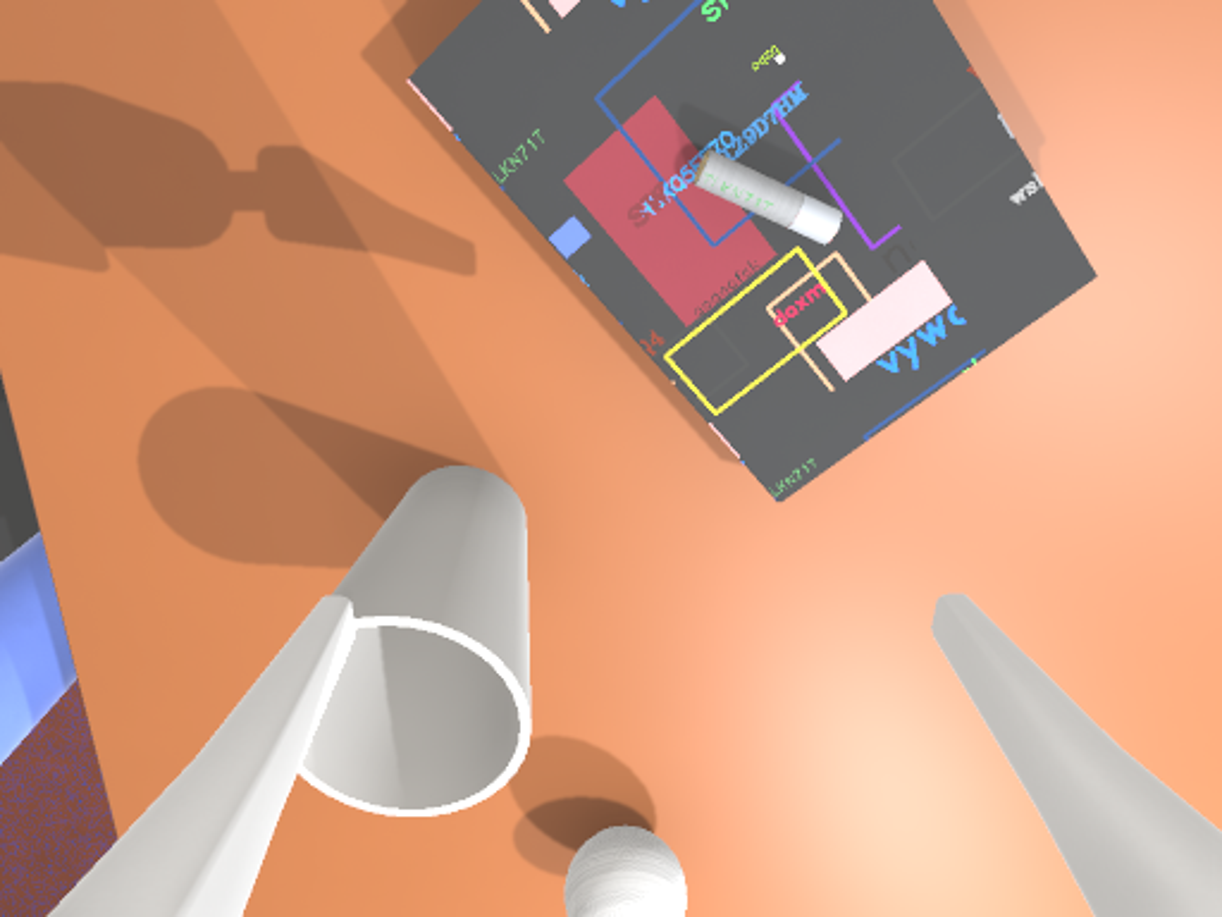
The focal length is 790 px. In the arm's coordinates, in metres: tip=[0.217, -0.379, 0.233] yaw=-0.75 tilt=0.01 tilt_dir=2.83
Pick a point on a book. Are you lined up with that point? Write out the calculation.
Book: pixel (733, 275)
Spot straight below the gripper: (624, 356)
Gap right in the image: about 0.033 m
Gap up in the image: about 0.035 m
Image right, in the arm's axes = (cos(yaw), sin(yaw)) = (cos(-0.75), sin(-0.75)) = (0.732, -0.682)
Image up, in the arm's axes = (-sin(yaw), cos(yaw)) = (0.682, 0.732)
Move = gap right * image right + gap up * image up = 0.033 * (0.732, -0.682) + 0.035 * (0.682, 0.732) = (0.048, 0.003) m
New position = tip + move = (0.217, -0.379) + (0.048, 0.003) = (0.265, -0.376) m
Distance to move = sqrt(0.048^2 + 0.003^2) = 0.048 m
Lined up (within 0.02 m)? 0.048 >= 0.02, so no
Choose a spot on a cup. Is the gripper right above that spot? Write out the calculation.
Cup: pixel (426, 688)
Spot straight below the gripper: (624, 356)
Gap right in the image: about -0.067 m
Gap up in the image: about -0.097 m
Image right, in the arm's axes = (cos(yaw), sin(yaw)) = (cos(-0.75), sin(-0.75)) = (0.732, -0.682)
Image up, in the arm's axes = (-sin(yaw), cos(yaw)) = (0.682, 0.732)
Move = gap right * image right + gap up * image up = -0.067 * (0.732, -0.682) + (-0.097) * (0.682, 0.732) = (-0.115, -0.025) m
New position = tip + move = (0.217, -0.379) + (-0.115, -0.025) = (0.102, -0.404) m
Distance to move = sqrt((-0.115)^2 + (-0.025)^2) = 0.118 m
Lined up (within 0.02 m)? 0.118 >= 0.02, so no
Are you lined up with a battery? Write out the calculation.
Battery: pixel (767, 197)
Spot straight below the gripper: (624, 356)
Gap right in the image: about 0.040 m
Gap up in the image: about 0.060 m
Image right, in the arm's axes = (cos(yaw), sin(yaw)) = (cos(-0.75), sin(-0.75)) = (0.732, -0.682)
Image up, in the arm's axes = (-sin(yaw), cos(yaw)) = (0.682, 0.732)
Move = gap right * image right + gap up * image up = 0.040 * (0.732, -0.682) + 0.060 * (0.682, 0.732) = (0.070, 0.017) m
New position = tip + move = (0.217, -0.379) + (0.070, 0.017) = (0.287, -0.362) m
Distance to move = sqrt(0.070^2 + 0.017^2) = 0.072 m
Lined up (within 0.02 m)? 0.072 >= 0.02, so no
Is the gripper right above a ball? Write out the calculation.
Ball: pixel (626, 877)
Spot straight below the gripper: (624, 356)
Gap right in the image: about 0.003 m
Gap up in the image: about -0.224 m
Image right, in the arm's axes = (cos(yaw), sin(yaw)) = (cos(-0.75), sin(-0.75)) = (0.732, -0.682)
Image up, in the arm's axes = (-sin(yaw), cos(yaw)) = (0.682, 0.732)
Move = gap right * image right + gap up * image up = 0.003 * (0.732, -0.682) + (-0.224) * (0.682, 0.732) = (-0.151, -0.166) m
New position = tip + move = (0.217, -0.379) + (-0.151, -0.166) = (0.066, -0.545) m
Distance to move = sqrt((-0.151)^2 + (-0.166)^2) = 0.224 m
Lined up (within 0.02 m)? 0.224 >= 0.02, so no
